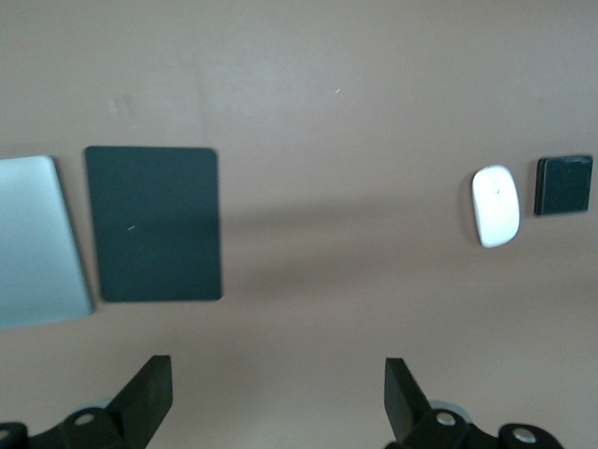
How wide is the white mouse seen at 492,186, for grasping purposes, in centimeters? 6.2 centimeters
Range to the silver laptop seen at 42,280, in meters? 0.459 meters
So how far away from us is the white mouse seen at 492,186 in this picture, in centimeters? 49.4 centimeters
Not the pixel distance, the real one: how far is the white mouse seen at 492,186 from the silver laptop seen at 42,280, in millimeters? 608 millimeters
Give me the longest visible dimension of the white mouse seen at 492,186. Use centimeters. 11.2 centimeters
